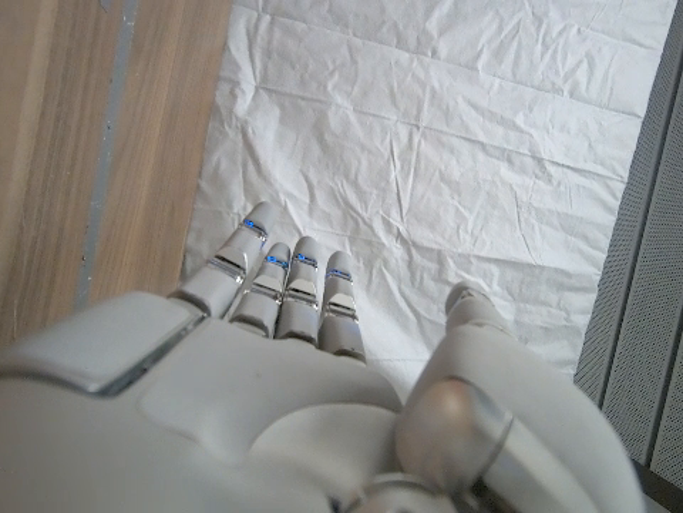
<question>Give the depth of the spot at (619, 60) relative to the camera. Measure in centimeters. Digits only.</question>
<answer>63.1</answer>
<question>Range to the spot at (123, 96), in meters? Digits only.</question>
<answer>0.285</answer>
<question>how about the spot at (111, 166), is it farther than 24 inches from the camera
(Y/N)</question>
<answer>N</answer>
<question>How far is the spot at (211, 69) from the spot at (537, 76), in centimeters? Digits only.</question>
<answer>59.0</answer>
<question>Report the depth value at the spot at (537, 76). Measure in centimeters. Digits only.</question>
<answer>61.0</answer>
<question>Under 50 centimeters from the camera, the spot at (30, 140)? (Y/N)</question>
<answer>Y</answer>
